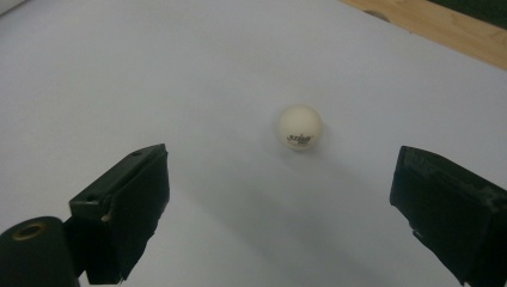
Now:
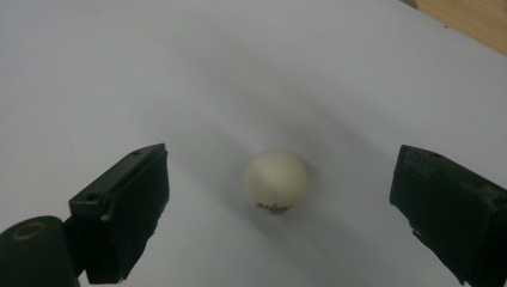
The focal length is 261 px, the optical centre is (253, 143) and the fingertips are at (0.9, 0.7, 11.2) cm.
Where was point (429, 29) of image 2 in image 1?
[399, 34]
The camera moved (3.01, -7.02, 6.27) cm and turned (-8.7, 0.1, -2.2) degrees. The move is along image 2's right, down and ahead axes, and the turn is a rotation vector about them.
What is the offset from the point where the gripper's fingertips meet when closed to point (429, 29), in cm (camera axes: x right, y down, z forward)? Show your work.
Match in image 1: (399, 34)
Lens distortion: small
Without the rotation = (399, 34) rotated by (8.7, -0.1, 2.2) degrees = (415, -10)
Disparity in y = -10 - 29 = -39 px
Pixels from centre = -10 - 143 = -153 px
Depth = (focal length · move down - pixels from centre · move ahead) / disparity = (261 · (-7.02) - (-153) · 6.27) / (-39) = (-1832.22 - (-959.31)) / (-39) = -872.91 / (-39) = 22.4 cm
Right of the camera ≈ 15.4 cm
Down from the camera ≈ -9.9 cm
From the fingertips = (right, down, depth) - fingertips = (15.4, -9.9, 22.4) - (0.9, 0.7, 11.2) = (14.5, -10.6, 11.2) cm
Between the fingers? no
